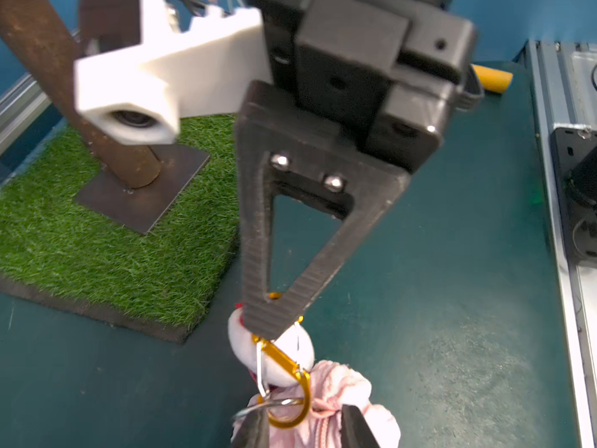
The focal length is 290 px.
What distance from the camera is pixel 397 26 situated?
0.080 m

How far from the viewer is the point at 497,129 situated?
39.9cm

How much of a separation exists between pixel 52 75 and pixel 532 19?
62.5 cm

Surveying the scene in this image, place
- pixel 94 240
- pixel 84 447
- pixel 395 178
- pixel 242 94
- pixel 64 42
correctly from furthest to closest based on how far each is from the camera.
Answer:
1. pixel 94 240
2. pixel 64 42
3. pixel 84 447
4. pixel 242 94
5. pixel 395 178

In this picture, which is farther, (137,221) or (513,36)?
(513,36)

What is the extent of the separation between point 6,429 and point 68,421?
58 millimetres

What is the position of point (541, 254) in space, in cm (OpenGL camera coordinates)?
(26.8, -3.2, -30.5)

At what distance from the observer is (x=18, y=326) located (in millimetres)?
307

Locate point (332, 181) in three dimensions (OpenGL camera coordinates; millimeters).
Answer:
(13, 14, -104)

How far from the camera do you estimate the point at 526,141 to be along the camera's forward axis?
0.385m

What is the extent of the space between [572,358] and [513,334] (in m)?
0.052

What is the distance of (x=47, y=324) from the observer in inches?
12.01

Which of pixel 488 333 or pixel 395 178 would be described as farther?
pixel 488 333

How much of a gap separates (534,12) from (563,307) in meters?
0.417

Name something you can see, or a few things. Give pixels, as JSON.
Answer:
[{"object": "gold carabiner", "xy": [291, 370]}]

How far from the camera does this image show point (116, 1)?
0.111 meters

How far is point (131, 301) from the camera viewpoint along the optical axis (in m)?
0.304

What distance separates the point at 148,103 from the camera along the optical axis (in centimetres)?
11.1
